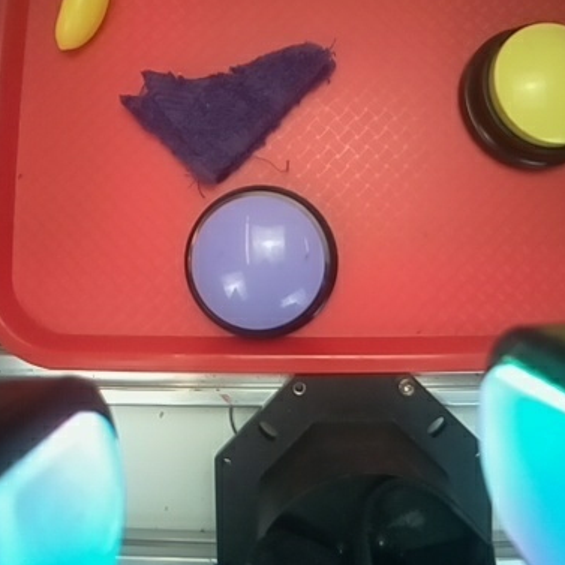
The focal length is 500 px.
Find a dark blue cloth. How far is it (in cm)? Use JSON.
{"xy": [227, 110], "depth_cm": 27.9}
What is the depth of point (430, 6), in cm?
30.4
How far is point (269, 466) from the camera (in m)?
0.27
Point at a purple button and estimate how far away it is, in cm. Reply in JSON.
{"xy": [263, 258], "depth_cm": 25.4}
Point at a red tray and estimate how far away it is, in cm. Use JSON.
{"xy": [17, 282], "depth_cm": 28.5}
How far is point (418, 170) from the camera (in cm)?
29.4
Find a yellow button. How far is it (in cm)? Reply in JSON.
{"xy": [544, 90], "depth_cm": 26.5}
